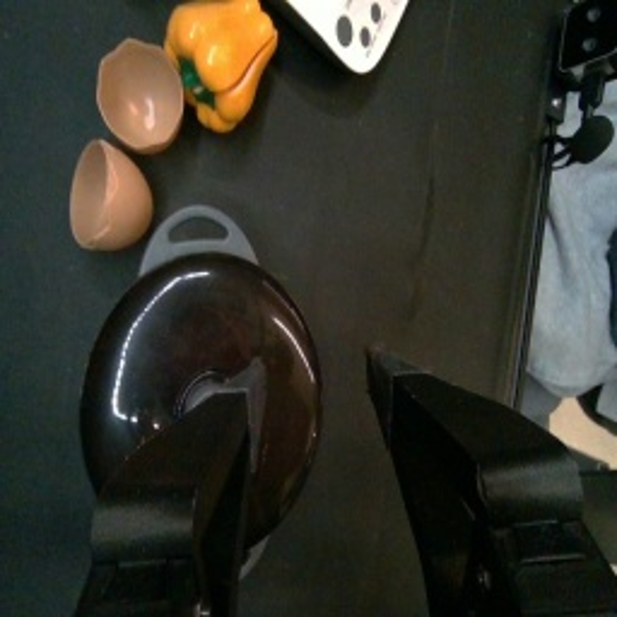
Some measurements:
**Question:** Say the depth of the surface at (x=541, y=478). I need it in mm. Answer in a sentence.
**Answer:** The surface at (x=541, y=478) has a depth from the camera of 72 mm.

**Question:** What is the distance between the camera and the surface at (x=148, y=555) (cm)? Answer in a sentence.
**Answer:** The surface at (x=148, y=555) sits 6.8 cm from the camera.

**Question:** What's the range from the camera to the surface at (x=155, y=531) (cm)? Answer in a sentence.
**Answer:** The distance from the camera to the surface at (x=155, y=531) is 6.8 cm.

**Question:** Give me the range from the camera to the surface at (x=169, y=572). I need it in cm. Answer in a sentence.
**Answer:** The range from the camera to the surface at (x=169, y=572) is 6.8 cm.

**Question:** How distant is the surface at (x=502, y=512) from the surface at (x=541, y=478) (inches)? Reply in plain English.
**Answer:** Straight-line distance, the surface at (x=541, y=478) to the surface at (x=502, y=512): 0.4 in.

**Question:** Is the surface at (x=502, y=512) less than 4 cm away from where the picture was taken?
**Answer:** no

